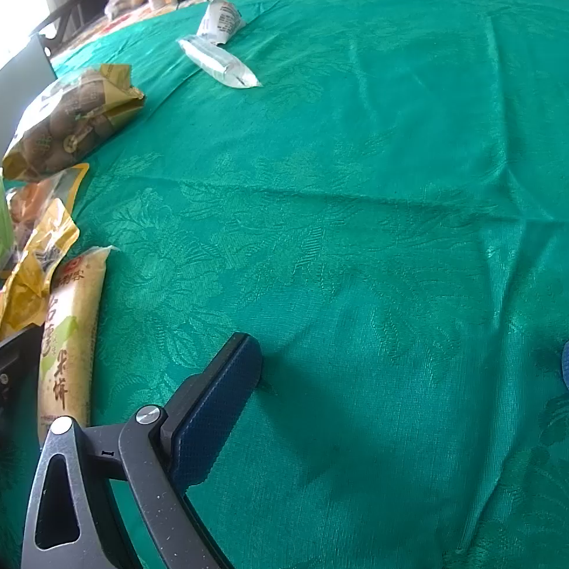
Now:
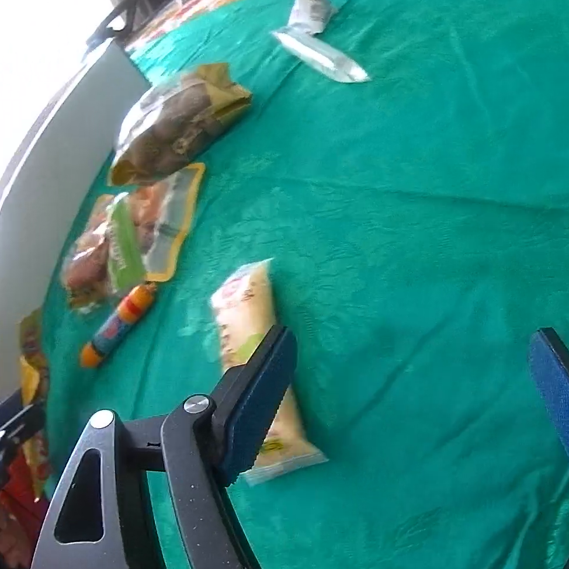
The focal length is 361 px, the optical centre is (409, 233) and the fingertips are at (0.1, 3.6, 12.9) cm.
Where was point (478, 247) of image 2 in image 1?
[350, 248]
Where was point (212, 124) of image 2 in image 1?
[103, 123]
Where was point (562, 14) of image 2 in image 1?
[468, 32]
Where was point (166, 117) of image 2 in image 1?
[61, 110]
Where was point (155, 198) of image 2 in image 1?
[38, 196]
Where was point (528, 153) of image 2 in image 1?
[414, 153]
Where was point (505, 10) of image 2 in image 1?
[409, 28]
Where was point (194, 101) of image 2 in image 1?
[91, 97]
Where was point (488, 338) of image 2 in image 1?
[357, 349]
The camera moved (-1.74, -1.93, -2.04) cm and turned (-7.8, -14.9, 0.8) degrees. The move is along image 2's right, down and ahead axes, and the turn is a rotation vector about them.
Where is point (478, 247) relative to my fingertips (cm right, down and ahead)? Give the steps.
In image 1: (350, 248)
Lens distortion: small
With the camera's turn undone = (350, 248) rotated by (7.8, 14.9, -0.8) degrees = (444, 199)
Shift in y = 199 − 247 = -48 px
Pixels from centre = 199 − 233 = -34 px
Depth = (focal length × move down − pixels from centre × move ahead) / shift = (361 × (-1.93) − (-34) × (-2.04)) / (-48) = (-696.73 − 69.36) / (-48) = -766.09 / (-48) = 16.0 cm
Right of the camera = (x − centre x) × depth / focal length = (478 − 409) × 16.0 / 361 = 3.1 cm
Down from the camera = (y − centre y) × depth / focal length = (247 − 233) × 16.0 / 361 = 0.6 cm
From the fingertips = (right, down, depth) − fingertips = (3.1, 0.6, 16.0) − (0.1, 3.6, 12.9) = (3.0, -3.0, 3.1) cm
Would closing now pinch that exact spot? no
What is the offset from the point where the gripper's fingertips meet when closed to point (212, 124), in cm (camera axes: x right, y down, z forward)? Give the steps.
In image 1: (103, 123)
Lens distortion: too large to triangulate
Depth by eye ≈ 23.8 cm
Right of the camera ≈ -15.1 cm
Down from the camera ≈ -8.4 cm
From the fingertips = (right, down, depth) − fingertips = (-15.1, -8.4, 23.8) − (0.1, 3.6, 12.9) = (-15.2, -12.0, 10.9) cm
Would closing now pinch that exact spot? no
